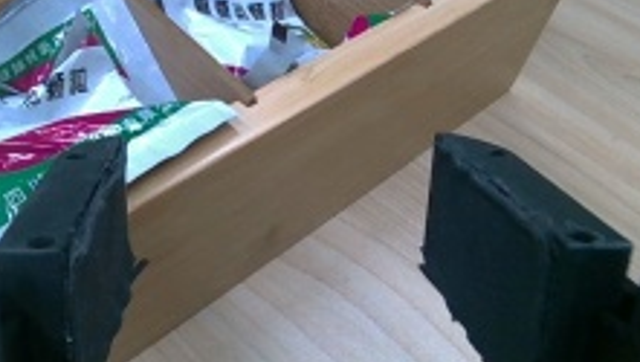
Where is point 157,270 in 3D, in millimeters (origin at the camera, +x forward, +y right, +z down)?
(159, -42, 23)

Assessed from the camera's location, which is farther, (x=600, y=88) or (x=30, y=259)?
(x=600, y=88)

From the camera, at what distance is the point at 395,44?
0.177 m

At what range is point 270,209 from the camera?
0.605 feet

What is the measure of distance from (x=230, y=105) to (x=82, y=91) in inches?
1.69

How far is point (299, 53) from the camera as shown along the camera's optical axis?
6.78 inches

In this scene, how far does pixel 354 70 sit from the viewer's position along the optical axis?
0.551ft

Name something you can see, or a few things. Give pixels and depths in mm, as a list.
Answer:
- box (366, 120): 191 mm

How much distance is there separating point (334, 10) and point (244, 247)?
89mm

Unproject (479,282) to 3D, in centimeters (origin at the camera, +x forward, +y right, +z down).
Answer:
(9.1, 2.1, 1.4)

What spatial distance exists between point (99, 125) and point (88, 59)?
3.7 cm

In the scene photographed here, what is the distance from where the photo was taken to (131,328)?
0.171 meters

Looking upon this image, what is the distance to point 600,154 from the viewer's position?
0.272 meters

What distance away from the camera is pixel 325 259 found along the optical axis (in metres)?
0.220

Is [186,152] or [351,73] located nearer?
[186,152]

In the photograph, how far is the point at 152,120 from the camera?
140mm

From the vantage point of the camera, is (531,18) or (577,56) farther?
(577,56)

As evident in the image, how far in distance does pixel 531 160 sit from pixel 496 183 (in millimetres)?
186
